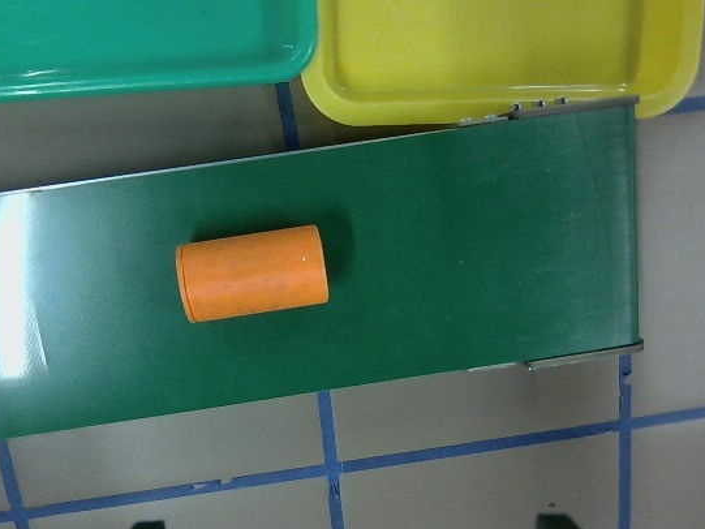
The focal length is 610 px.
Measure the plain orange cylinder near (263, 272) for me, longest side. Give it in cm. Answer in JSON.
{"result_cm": 7.9}
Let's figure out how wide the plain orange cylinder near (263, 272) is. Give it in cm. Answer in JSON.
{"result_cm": 4.4}
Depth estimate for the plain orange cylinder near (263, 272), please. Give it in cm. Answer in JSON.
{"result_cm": 32.8}
